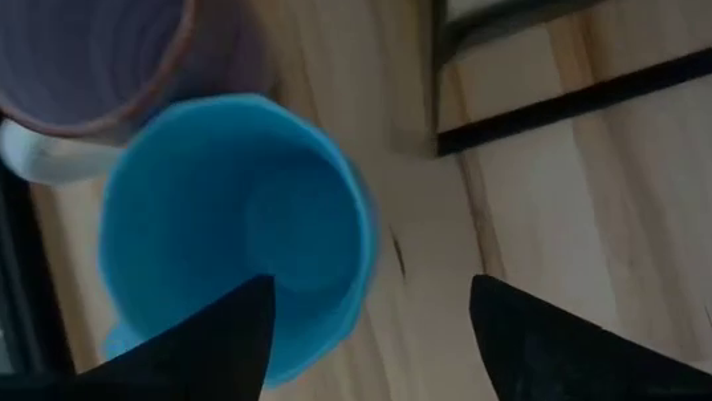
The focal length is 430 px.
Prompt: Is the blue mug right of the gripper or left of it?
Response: left

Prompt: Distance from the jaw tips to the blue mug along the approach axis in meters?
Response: 0.096

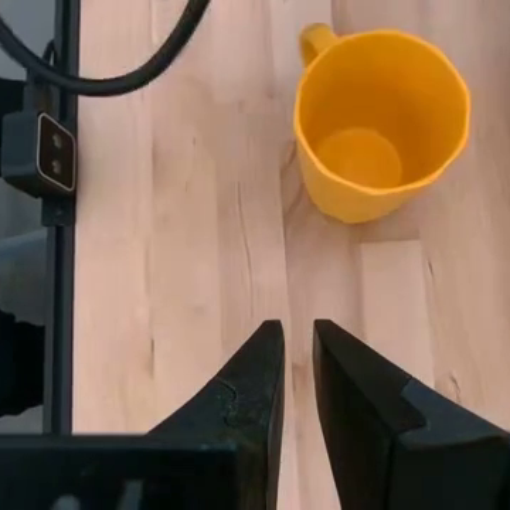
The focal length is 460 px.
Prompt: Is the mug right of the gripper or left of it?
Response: right

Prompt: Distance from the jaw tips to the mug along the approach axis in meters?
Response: 0.186

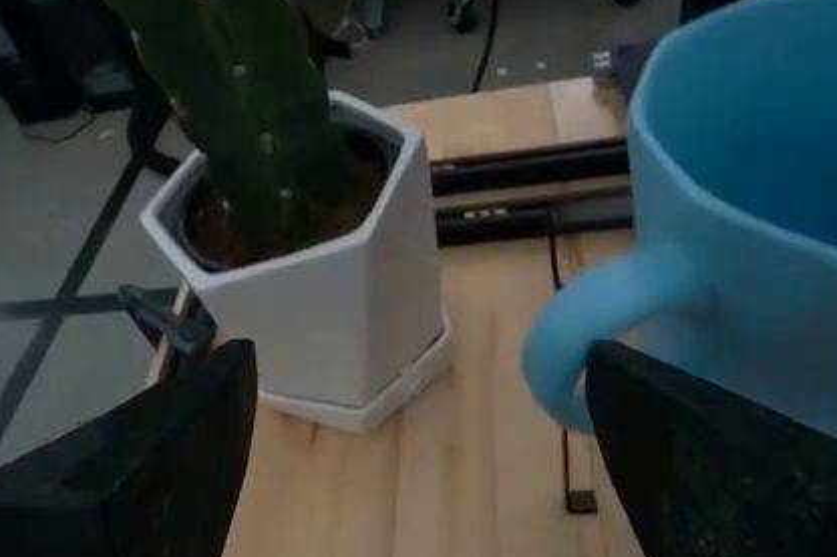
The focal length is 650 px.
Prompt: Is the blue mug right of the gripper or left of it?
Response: right

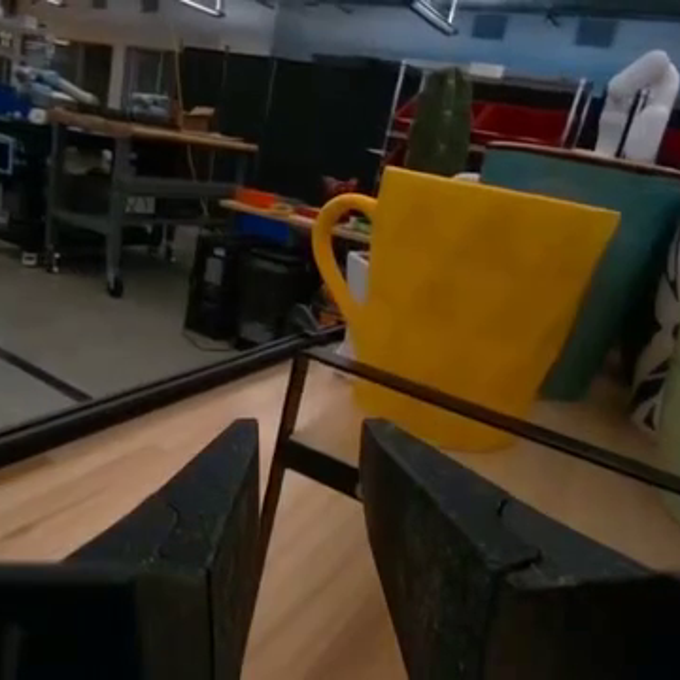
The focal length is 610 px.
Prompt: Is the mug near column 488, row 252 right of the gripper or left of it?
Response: right

